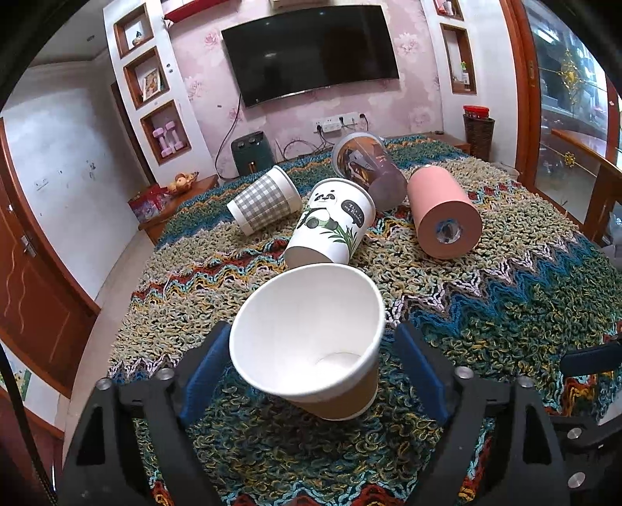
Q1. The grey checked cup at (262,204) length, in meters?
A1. around 0.086 meters

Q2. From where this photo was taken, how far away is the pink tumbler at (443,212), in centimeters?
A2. around 17.9 centimeters

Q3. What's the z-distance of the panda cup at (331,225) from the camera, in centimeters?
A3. around 19.5 centimeters

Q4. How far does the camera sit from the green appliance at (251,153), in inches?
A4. around 48.7 inches

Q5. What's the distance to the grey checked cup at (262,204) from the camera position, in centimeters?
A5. around 28.8 centimeters

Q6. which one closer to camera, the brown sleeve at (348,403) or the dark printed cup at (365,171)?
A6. the brown sleeve

